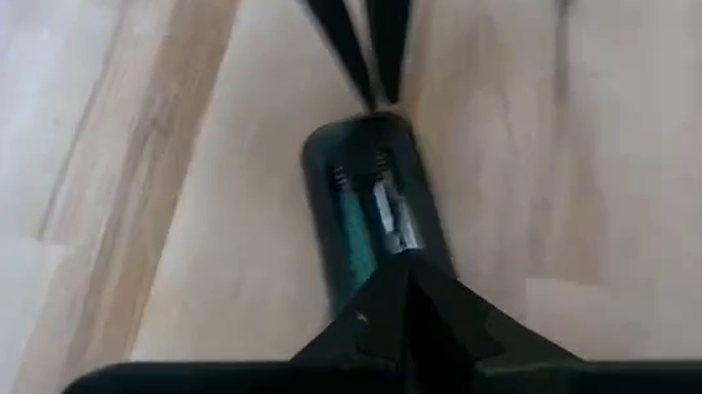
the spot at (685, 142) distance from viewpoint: 13.5 cm.
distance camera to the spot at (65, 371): 15.5 cm.
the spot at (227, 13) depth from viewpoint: 19.2 cm.
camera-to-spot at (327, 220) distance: 12.5 cm.
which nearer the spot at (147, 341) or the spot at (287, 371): The spot at (287, 371).
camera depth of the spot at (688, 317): 12.0 cm.
